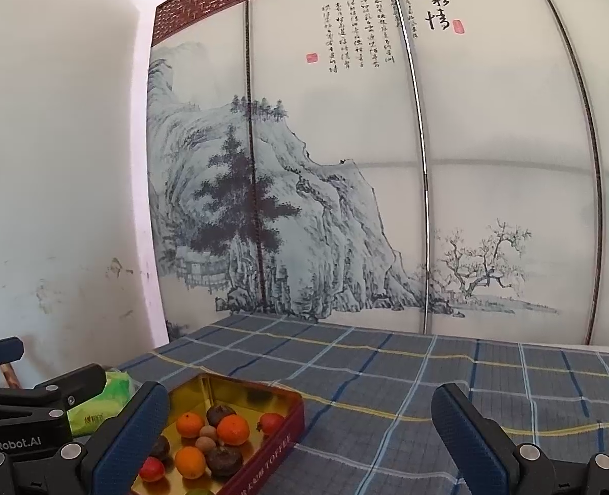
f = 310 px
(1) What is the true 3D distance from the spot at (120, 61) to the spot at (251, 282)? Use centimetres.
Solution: 113.8
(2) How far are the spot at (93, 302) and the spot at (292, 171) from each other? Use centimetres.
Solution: 86.3
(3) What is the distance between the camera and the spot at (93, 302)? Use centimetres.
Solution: 96.6
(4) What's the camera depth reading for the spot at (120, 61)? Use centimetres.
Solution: 101.4
